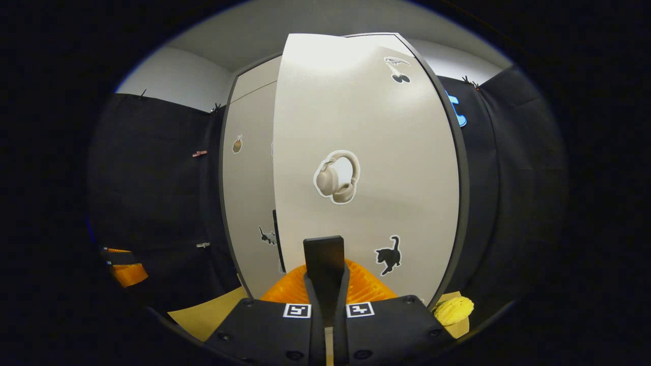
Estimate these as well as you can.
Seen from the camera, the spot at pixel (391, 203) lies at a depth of 6.5 in.
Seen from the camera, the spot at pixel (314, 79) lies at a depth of 6.7 in.
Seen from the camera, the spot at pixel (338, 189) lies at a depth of 6.6 in.
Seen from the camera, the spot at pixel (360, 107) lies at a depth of 6.4 in.
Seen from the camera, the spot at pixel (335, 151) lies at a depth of 6.6 in.
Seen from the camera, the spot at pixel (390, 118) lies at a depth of 6.3 in.
